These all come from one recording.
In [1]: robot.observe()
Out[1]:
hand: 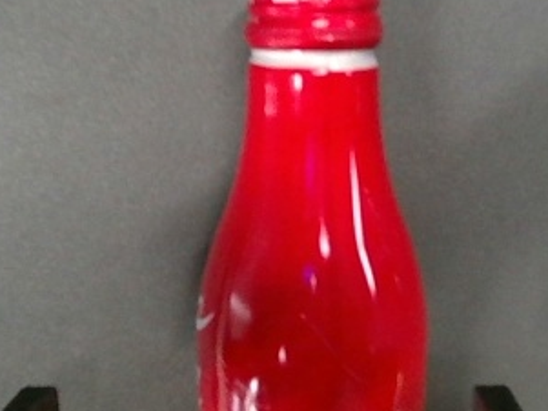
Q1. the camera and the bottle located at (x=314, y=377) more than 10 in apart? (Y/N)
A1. N

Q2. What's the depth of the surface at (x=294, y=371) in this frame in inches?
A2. around 5.6 in

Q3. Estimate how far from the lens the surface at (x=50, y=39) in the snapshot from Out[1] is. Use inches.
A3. around 6.4 in

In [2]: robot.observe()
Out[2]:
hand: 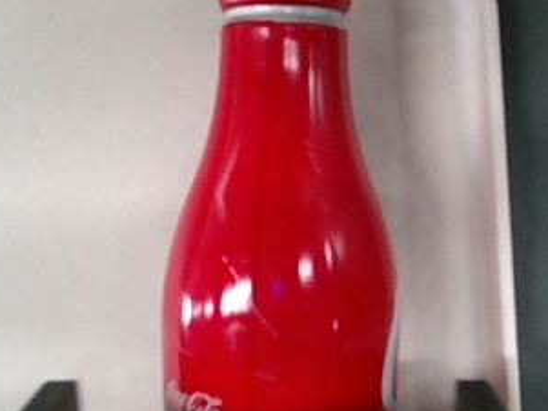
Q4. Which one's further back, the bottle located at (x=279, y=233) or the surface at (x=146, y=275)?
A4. the surface at (x=146, y=275)

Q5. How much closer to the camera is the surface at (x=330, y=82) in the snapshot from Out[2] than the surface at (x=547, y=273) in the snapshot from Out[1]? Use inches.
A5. 1.1 in

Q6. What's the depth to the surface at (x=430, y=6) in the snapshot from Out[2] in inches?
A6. around 6.9 in

